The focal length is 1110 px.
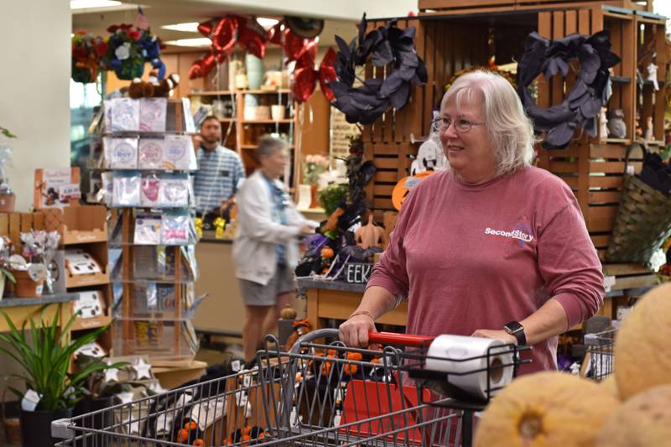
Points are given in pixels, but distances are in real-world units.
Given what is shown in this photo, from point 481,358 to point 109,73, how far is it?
1252cm

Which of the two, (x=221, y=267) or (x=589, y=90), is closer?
(x=589, y=90)

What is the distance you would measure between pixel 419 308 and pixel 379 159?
3.07 metres

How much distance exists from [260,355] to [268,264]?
483 centimetres

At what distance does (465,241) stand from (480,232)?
38 mm

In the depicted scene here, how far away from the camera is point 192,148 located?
7.53m

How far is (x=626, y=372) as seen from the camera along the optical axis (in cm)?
112

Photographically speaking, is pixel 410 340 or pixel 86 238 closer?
pixel 410 340

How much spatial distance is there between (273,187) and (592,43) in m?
2.85

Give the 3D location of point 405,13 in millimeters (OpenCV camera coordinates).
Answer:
(620, -1858, 9836)

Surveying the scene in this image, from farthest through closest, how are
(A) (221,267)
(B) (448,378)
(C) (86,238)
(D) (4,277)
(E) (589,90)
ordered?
(A) (221,267)
(C) (86,238)
(D) (4,277)
(E) (589,90)
(B) (448,378)

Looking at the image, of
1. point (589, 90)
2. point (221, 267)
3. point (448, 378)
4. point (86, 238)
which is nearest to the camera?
point (448, 378)

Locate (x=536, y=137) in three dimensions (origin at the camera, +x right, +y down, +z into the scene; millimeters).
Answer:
(879, -378, 4859)

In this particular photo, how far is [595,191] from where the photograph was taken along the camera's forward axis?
5.05 metres

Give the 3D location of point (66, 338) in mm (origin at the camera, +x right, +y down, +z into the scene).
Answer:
(-1469, 628, 6066)

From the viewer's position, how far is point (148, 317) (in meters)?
7.53

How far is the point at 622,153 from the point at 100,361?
3051 mm

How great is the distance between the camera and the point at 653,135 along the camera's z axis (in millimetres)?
5684

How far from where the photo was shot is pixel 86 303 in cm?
697

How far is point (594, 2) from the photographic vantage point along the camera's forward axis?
5207 mm

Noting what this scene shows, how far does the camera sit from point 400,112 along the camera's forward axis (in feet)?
18.2

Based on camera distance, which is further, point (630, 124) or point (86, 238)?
point (86, 238)

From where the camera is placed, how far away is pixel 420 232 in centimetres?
256
